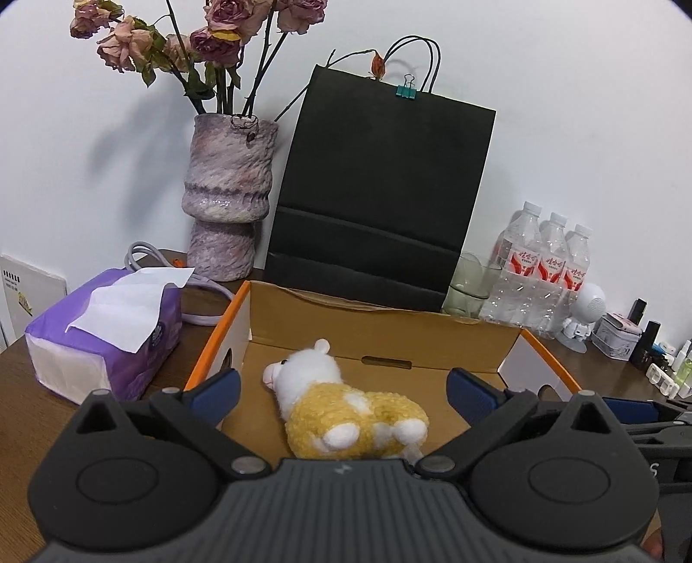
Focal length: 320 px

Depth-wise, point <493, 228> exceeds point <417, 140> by 14.2cm.
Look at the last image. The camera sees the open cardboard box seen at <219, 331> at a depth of 22.1cm.
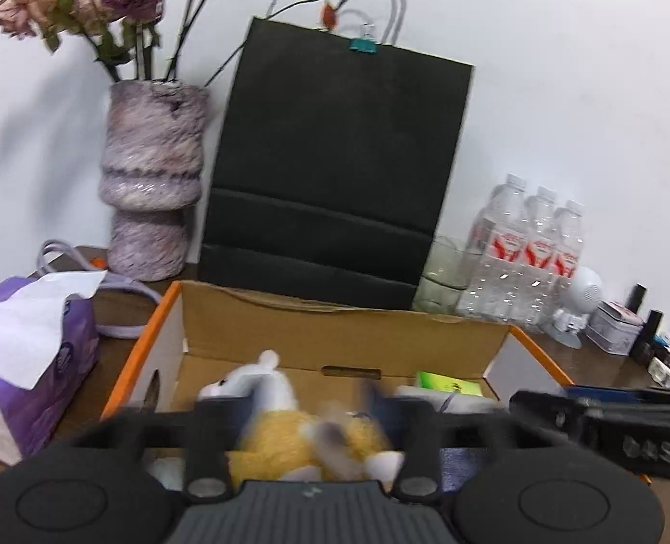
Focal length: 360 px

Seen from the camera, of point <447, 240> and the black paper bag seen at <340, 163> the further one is point <447, 240>.
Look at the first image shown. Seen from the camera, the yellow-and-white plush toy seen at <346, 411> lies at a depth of 19.9cm.
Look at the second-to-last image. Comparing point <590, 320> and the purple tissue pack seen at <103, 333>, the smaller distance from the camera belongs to the purple tissue pack seen at <103, 333>.
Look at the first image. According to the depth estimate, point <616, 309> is 56.3cm from the camera.
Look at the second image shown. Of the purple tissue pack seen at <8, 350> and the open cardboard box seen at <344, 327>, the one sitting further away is the open cardboard box.
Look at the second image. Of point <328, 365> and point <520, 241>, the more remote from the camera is point <520, 241>.
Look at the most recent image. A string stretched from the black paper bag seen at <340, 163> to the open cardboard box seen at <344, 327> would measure 17.8cm.
